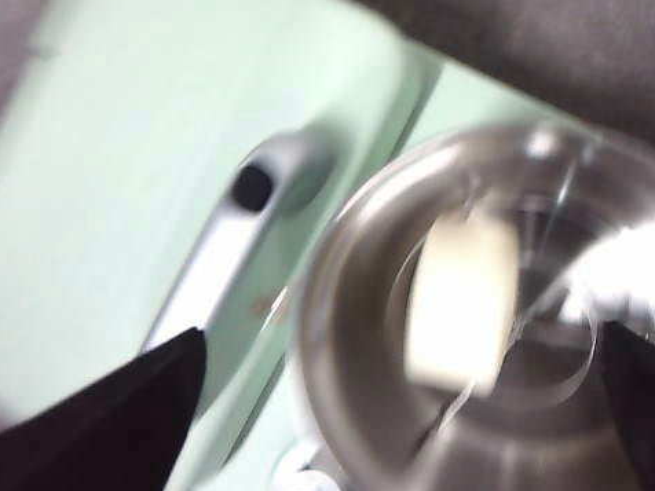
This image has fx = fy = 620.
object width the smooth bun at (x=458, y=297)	1.5 inches
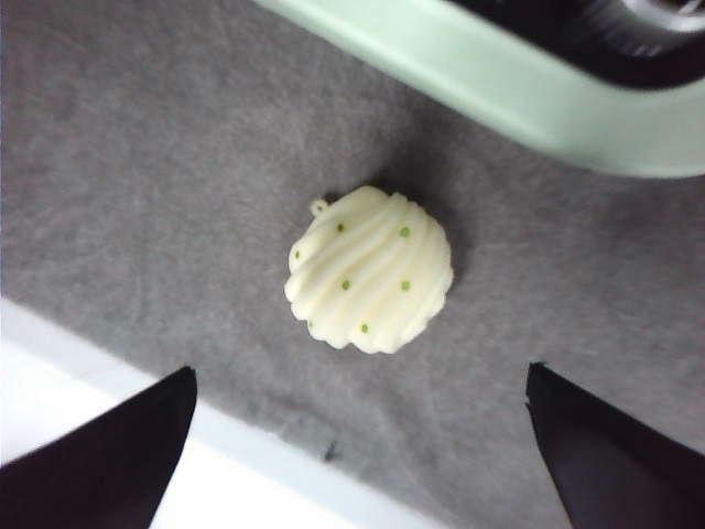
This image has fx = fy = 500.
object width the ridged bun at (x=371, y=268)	2.1 inches
